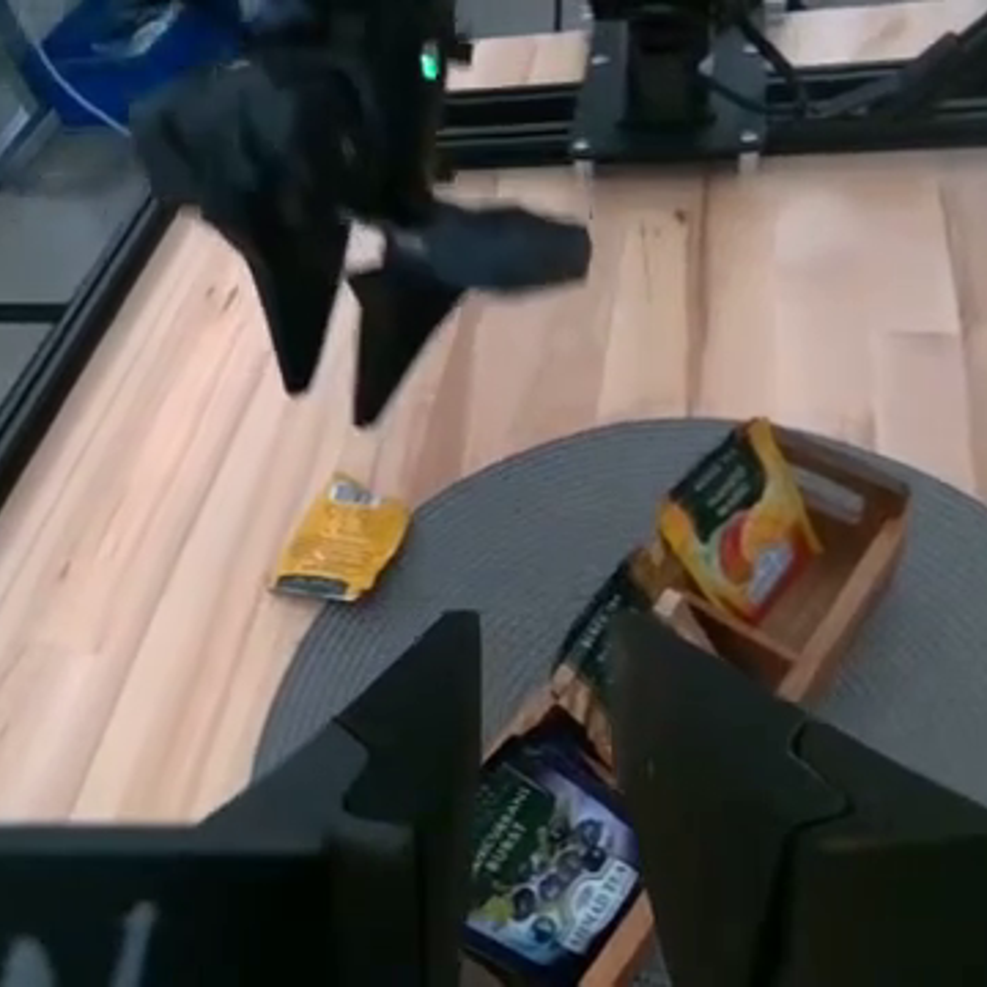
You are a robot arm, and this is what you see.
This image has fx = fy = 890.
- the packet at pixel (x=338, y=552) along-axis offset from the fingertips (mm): 311
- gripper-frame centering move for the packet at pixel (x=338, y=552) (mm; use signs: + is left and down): [74, 119]
